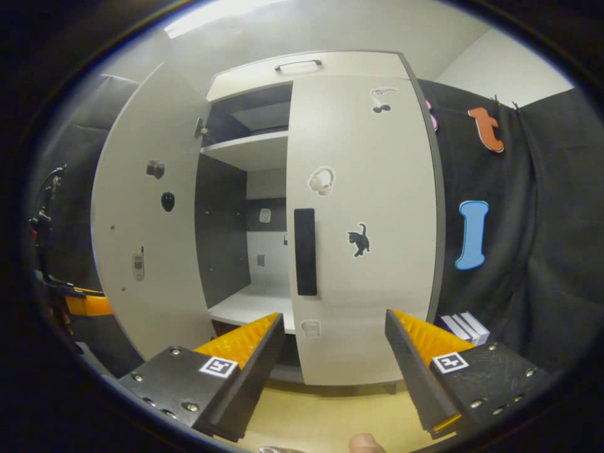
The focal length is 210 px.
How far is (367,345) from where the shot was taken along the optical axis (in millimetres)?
311

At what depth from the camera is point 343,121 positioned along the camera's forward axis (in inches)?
12.33

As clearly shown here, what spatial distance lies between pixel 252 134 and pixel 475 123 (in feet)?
3.04

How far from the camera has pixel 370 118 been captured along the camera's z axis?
0.30 meters

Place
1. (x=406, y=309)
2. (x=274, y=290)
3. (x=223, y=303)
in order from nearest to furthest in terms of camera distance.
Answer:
(x=406, y=309), (x=223, y=303), (x=274, y=290)

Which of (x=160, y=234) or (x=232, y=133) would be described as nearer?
(x=160, y=234)

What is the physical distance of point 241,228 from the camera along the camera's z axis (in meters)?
0.64

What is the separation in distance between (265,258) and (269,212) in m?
0.17

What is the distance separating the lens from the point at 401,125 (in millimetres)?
287

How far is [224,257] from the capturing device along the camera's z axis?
20.79 inches

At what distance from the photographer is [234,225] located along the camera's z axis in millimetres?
590

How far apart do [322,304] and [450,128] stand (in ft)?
2.79

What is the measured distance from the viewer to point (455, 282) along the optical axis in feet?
1.97

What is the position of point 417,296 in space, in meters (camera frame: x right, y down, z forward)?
(0.196, 0.139, 0.288)

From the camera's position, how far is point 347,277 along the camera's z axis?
317 millimetres

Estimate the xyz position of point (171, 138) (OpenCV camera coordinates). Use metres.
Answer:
(-0.267, -0.195, 0.305)

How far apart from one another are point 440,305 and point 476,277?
0.20 metres

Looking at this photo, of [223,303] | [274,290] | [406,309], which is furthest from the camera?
[274,290]

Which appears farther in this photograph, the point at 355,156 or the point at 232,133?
the point at 232,133

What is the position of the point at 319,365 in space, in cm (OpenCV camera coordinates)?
(2.4, 33.8, 33.7)

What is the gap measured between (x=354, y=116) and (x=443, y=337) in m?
0.38

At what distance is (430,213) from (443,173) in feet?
1.57
